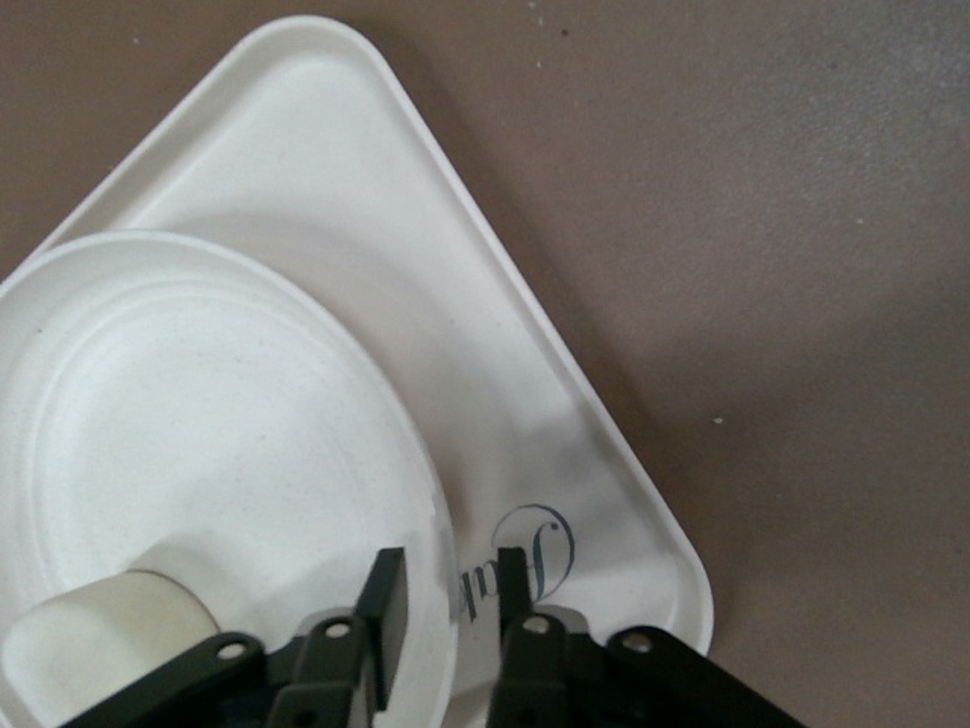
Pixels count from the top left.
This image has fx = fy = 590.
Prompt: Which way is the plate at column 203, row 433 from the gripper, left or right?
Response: left

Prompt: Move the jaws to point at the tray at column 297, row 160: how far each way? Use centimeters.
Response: left: 4.4cm; up: 11.8cm

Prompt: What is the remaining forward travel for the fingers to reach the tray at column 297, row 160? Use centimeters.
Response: 1.8cm

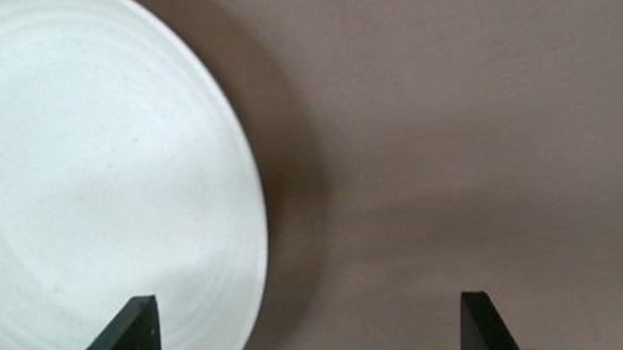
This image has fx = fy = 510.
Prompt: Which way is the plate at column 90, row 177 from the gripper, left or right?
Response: left

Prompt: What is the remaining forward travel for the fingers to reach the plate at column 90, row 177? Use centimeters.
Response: 6.7cm

